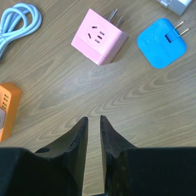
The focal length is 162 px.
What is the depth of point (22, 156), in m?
0.033
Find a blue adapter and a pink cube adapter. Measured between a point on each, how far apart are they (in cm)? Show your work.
Blue adapter: at (162, 47), depth ~ 24.4 cm
Pink cube adapter: at (99, 41), depth ~ 23.2 cm
Difference in the image plane ~ 9.7 cm
Depth difference = 24.4 - 23.2 = 1.2 cm
Distance = sqrt(difference in the image plane**2 + depth difference**2) = sqrt(9.7**2 + 1.2**2) = 9.8 cm
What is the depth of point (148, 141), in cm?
31.1
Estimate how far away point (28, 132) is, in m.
0.408
